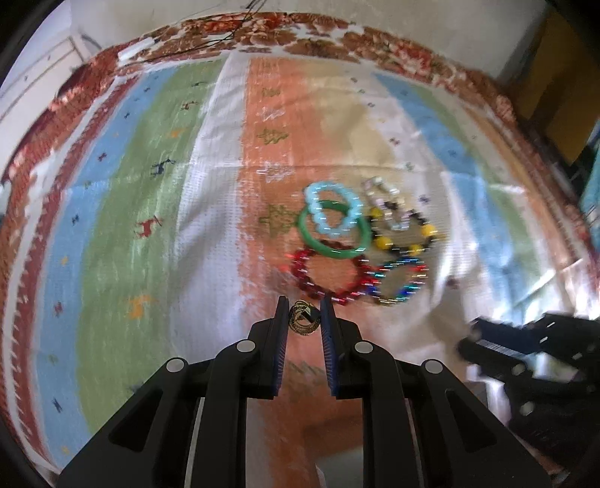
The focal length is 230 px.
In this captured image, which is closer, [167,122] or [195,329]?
[195,329]

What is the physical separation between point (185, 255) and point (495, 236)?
0.426m

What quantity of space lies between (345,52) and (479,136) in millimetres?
464

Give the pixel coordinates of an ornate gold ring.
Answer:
(303, 322)

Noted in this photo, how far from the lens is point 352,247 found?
0.224 m

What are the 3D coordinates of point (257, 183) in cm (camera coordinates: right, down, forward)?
(-5.2, -7.1, 24.4)

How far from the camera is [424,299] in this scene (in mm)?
213

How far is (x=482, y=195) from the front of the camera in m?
0.310

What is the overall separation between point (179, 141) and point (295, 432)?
0.353m

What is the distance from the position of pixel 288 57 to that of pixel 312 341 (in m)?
0.613

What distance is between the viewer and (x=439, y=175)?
0.302 m

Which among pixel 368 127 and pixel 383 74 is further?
pixel 383 74

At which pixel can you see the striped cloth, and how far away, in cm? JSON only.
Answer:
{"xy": [158, 210], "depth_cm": 20.7}

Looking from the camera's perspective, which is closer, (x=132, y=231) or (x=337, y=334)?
(x=337, y=334)

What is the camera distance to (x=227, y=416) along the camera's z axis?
46 millimetres

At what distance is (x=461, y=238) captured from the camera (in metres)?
0.256

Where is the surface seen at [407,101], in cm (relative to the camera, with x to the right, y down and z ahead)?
(23.7, -33.6, 41.4)

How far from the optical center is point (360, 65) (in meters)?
0.480

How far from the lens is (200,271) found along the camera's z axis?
189 mm
